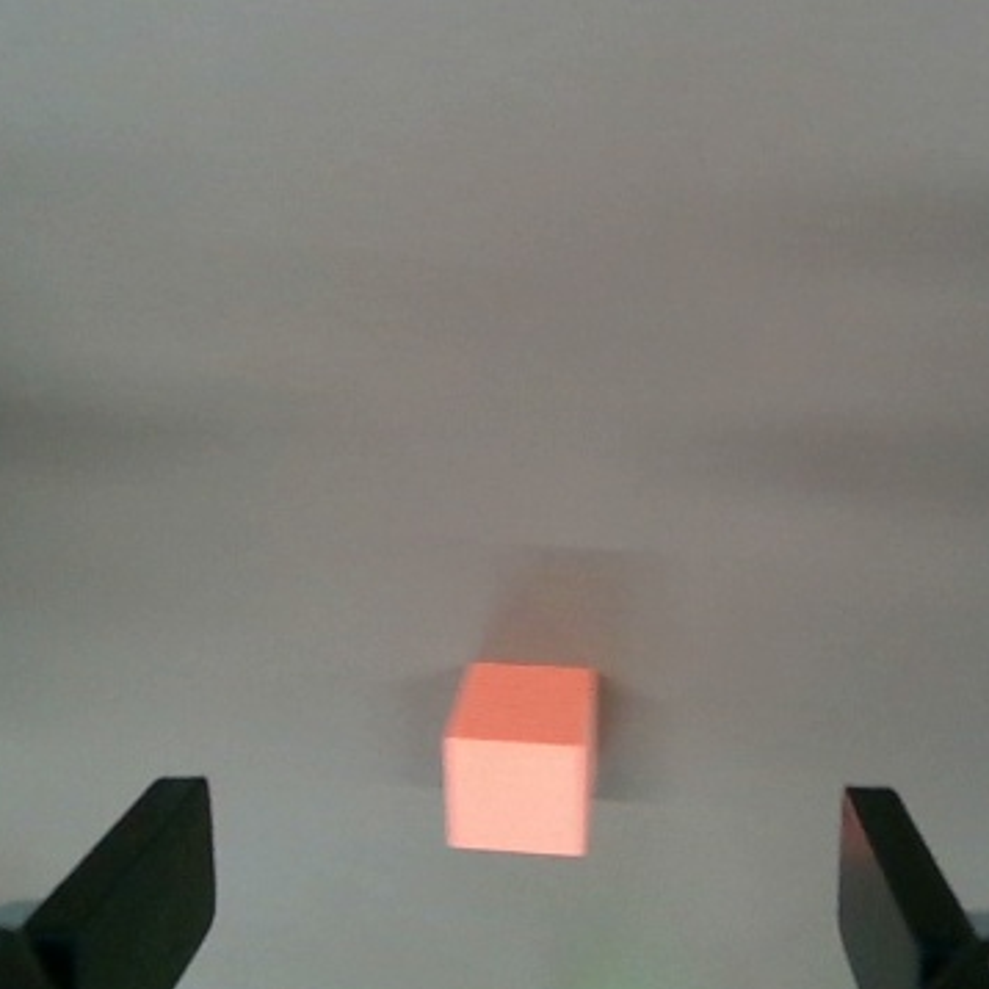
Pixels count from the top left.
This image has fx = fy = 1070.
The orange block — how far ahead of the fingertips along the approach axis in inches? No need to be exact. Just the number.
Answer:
12
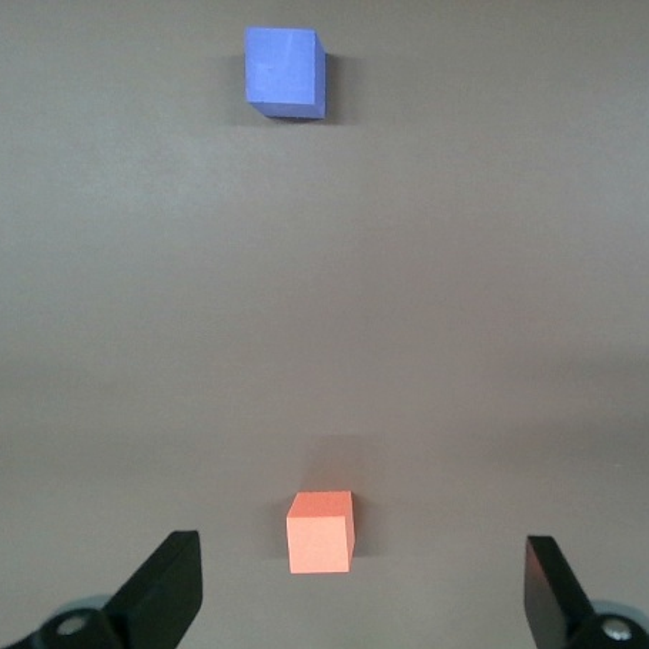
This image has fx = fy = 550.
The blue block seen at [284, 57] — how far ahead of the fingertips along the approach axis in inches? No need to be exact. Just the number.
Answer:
13
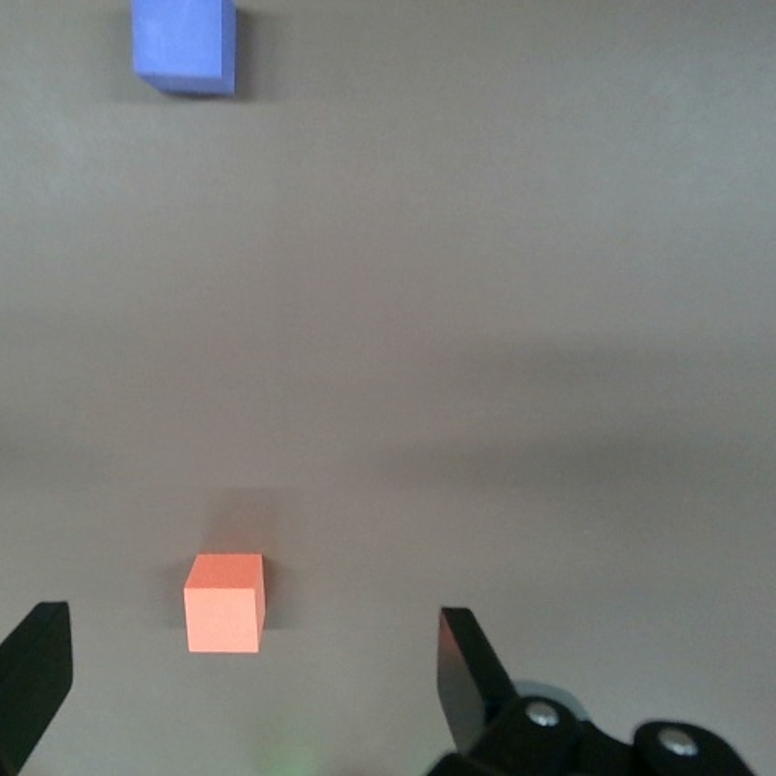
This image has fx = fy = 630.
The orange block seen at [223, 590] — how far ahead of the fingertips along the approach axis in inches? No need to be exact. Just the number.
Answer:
14
